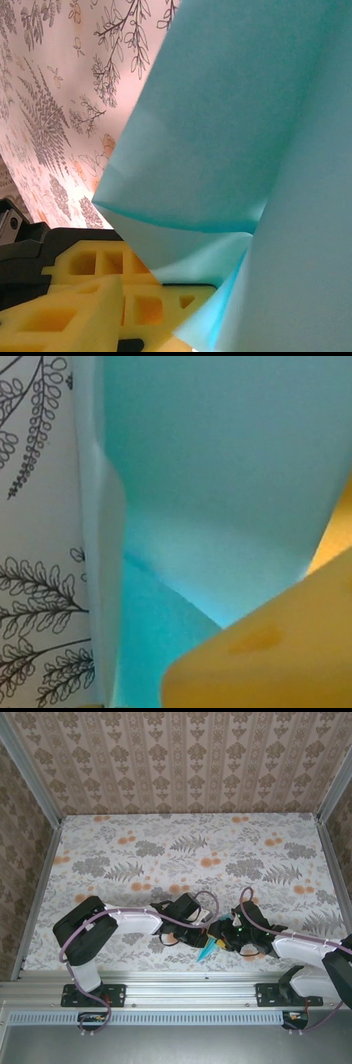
What is the depth value of pixel 103,681, in centimeters? Round it. Answer in JSON. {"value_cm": 9}
Is it more than 20 centimetres from the camera to the paper plane near 238,431? Answer in JSON. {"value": false}
what depth is pixel 279,389 at
[centimeters] Round it. Answer in JSON. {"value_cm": 11}
What's the distance to pixel 219,387 from the camera position, in centimeters? Round it. Answer in JSON. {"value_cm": 10}
